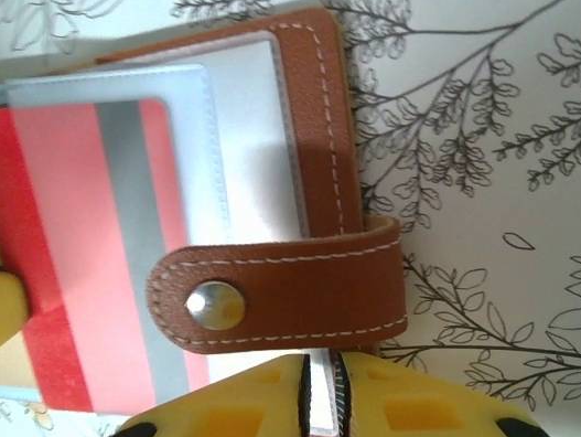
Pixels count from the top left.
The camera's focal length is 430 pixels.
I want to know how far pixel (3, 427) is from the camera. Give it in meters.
0.192
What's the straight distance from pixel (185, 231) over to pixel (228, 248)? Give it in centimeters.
3.1
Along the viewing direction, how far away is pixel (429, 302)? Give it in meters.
0.089
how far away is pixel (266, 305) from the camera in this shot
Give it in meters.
0.074
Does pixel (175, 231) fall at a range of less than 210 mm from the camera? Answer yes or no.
Yes.
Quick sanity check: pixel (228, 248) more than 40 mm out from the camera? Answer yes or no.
Yes.
